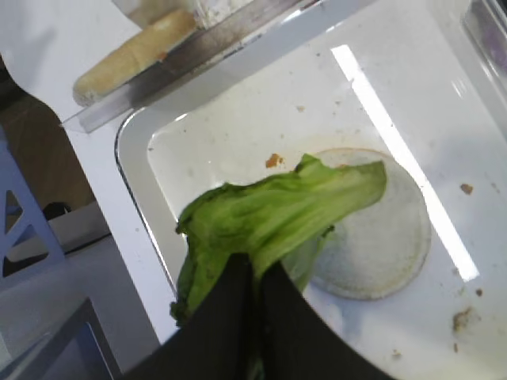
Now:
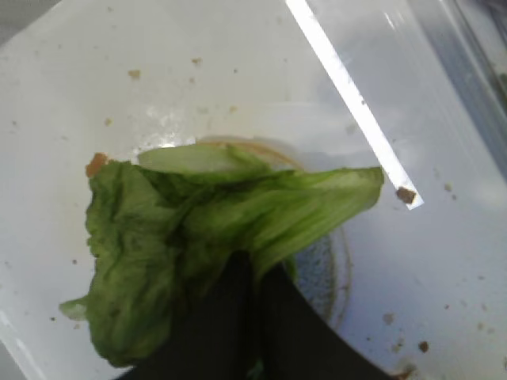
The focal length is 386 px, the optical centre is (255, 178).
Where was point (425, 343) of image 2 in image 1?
[480, 290]
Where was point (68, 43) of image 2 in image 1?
[264, 91]
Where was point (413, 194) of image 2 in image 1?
[471, 188]
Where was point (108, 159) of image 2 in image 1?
[278, 157]
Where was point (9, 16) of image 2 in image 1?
[235, 75]
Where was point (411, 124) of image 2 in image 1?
[471, 145]
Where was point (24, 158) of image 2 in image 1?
[229, 154]
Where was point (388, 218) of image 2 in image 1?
[456, 203]
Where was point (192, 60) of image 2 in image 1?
[336, 102]
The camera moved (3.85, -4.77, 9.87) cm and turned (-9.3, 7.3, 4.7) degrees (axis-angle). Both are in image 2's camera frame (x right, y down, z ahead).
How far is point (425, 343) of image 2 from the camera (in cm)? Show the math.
In image 1: (480, 290)
Lens distortion: small
Corrected for the turn = (480, 290) rotated by (9.3, -7.3, -4.7) degrees = (418, 205)
Disparity in y = 205 - 343 = -138 px
Pixels from centre = 205 - 178 = 27 px
Depth = (focal length * move down - pixels from centre * move ahead) / disparity = (386 * (-4.77) - 27 * 9.87) / (-138) = (-1841.22 - 266.49) / (-138) = -2107.71 / (-138) = 15.3 cm
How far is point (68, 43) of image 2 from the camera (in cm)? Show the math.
In image 1: (264, 91)
Lens distortion: small
Corrected for the turn = (264, 91) rotated by (9.3, -7.3, -4.7) degrees = (204, 23)
Disparity in x = 204 - 68 = 136 px
Pixels from centre = 204 - 255 = -51 px
Depth = (focal length * move right - pixels from centre * move ahead) / disparity = (386 * 3.85 - (-51) * 9.87) / 136 = (1486.1 - (-503.37)) / 136 = 1989.47 / 136 = 14.6 cm
